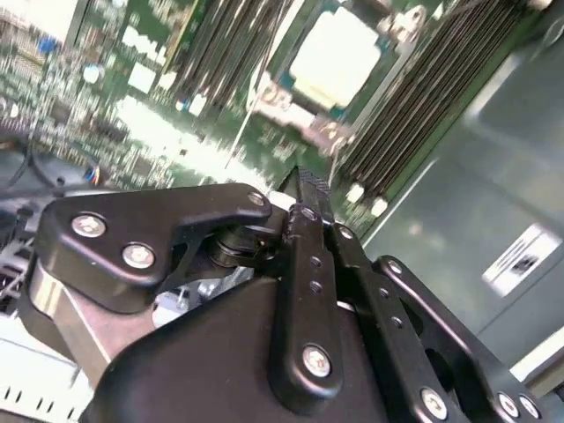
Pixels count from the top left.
Prompt: How much distance separates the camera from the socket at column 284, row 94 in millimeters? Tell me briefly.
Response: I'd estimate 218 mm.

Prompt: How much distance separates the camera from the pale label at column 520, row 256 in millimeters? Tell me briefly.
Response: I'd estimate 149 mm.

Prompt: How much distance separates the camera from pixel column 330, row 138 in millimeters? Tell me briefly.
Response: I'd estimate 232 mm.

